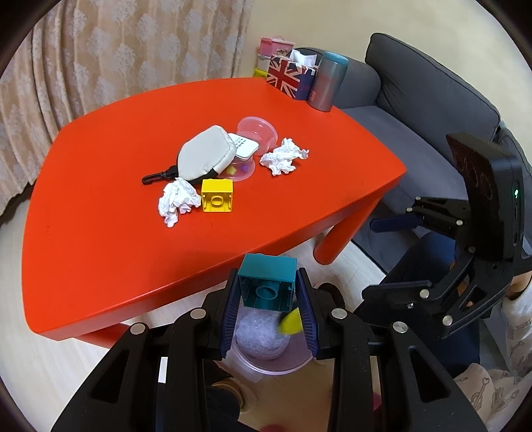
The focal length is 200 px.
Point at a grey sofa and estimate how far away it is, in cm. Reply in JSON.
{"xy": [422, 110], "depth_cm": 64.4}
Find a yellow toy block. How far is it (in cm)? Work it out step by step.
Position in the image: (218, 198)
Edges: (201, 195), (232, 195)
Size in the image = 232 - 201 = 31 px
Actual size ≈ 3.2 cm
Distance from the camera = focal length · actual size / size in the image = 200 · 3.2 / 31 = 20.6 cm
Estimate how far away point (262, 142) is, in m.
0.261
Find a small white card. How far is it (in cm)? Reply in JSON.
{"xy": [244, 146], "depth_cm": 24.7}
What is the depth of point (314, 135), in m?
0.362
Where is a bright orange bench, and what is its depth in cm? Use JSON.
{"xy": [116, 232], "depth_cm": 17.9}
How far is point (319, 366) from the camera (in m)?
0.529
